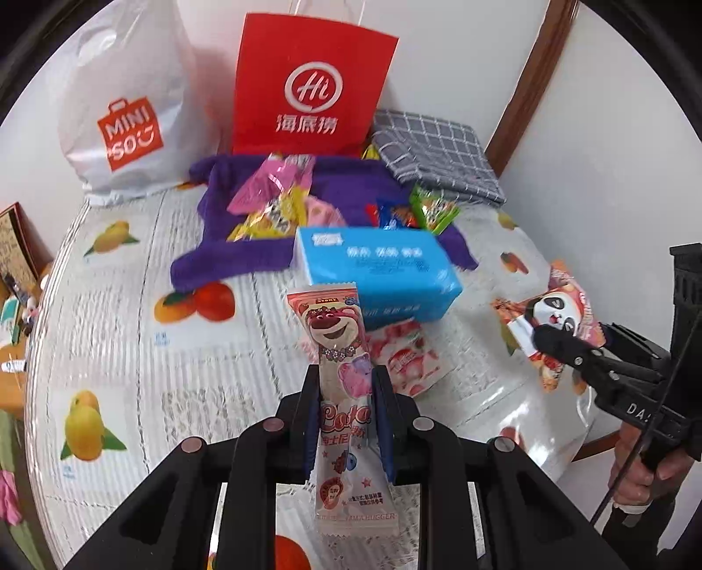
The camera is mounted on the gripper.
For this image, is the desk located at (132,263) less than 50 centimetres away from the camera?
Yes
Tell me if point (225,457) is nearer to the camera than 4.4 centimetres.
No
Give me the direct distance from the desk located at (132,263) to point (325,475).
They're about 29.9 centimetres apart.
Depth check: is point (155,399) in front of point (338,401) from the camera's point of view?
No
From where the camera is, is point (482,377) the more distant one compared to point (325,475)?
Yes
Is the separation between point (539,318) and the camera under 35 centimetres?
Yes
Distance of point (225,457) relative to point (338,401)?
My estimate is 4.9 centimetres.
